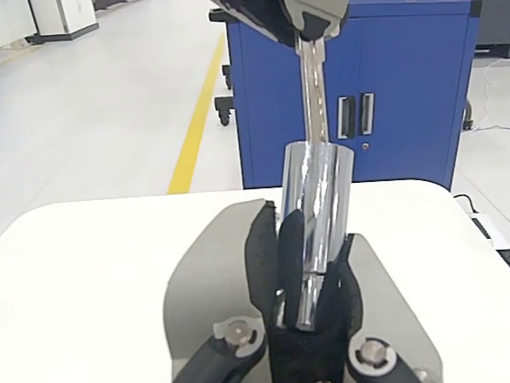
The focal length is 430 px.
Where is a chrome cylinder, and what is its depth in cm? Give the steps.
Position in the image: (320, 169)
Endpoints: (302, 329), (321, 141)
Span in the image = √((321 − 302)² + (329 − 141)²) = 189 px
Actual span ≈ 4.9 cm
Distance from the camera = focal length × actual span / span in the image = 430 × 4.9 / 189 = 11.1 cm
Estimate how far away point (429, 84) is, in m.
1.13
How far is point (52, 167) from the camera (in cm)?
223.1
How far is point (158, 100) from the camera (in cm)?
315.4
